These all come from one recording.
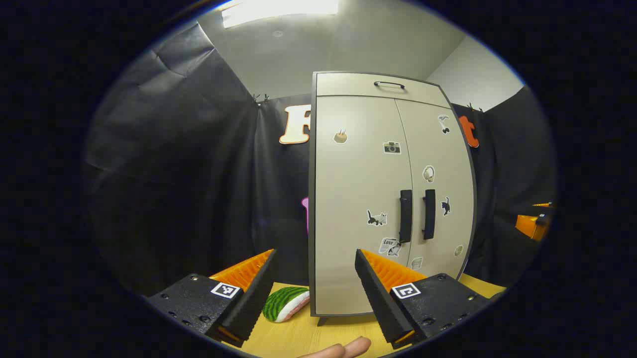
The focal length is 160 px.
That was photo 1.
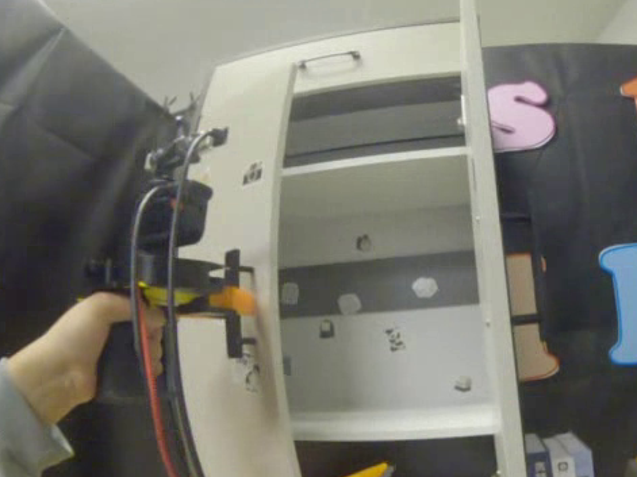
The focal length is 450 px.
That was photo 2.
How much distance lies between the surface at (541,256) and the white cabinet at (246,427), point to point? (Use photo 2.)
Approximately 0.675 metres.
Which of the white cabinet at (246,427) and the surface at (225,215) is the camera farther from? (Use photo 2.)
The surface at (225,215).
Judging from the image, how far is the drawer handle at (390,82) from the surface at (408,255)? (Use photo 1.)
Approximately 0.628 metres.
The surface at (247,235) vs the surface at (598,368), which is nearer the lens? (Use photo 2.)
The surface at (247,235).
